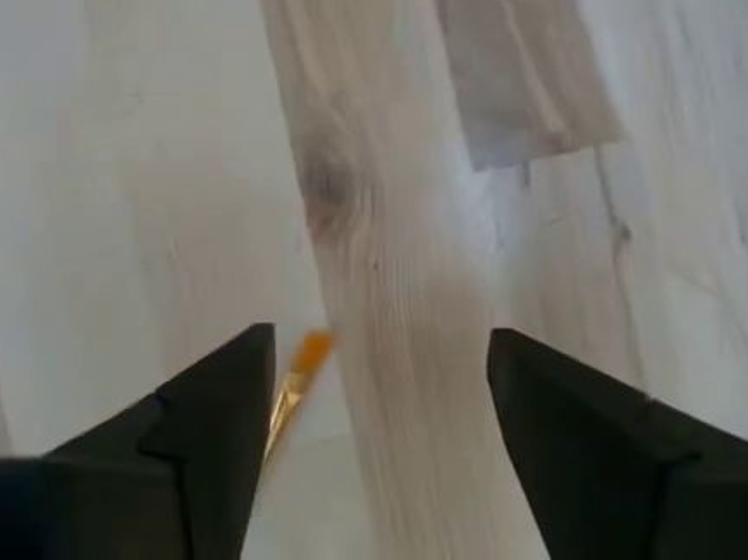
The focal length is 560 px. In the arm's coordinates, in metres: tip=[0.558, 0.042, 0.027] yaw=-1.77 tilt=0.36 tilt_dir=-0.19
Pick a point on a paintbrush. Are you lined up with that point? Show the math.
Paintbrush: pixel (308, 354)
Where the gripper would land: (375, 327)
Gap right in the image ≈ -0.017 m
Gap up in the image ≈ -0.007 m
Image right, in the arm's axes = (cos(yaw), sin(yaw)) = (cos(-1.77), sin(-1.77)) = (-0.198, -0.980)
Image up, in the arm's axes = (-sin(yaw), cos(yaw)) = (0.980, -0.198)
Move = gap right × image right + gap up × image up = -0.017 × (-0.198, -0.980) + (-0.007) × (0.980, -0.198) = (-0.003, 0.018) m
New position = tip + move = (0.558, 0.042) + (-0.003, 0.018) = (0.555, 0.060) m
Length of the move = √((-0.003)² + 0.018²) = 0.018 m
Lined up (within 0.02 m)? 0.018 < 0.02, so yes
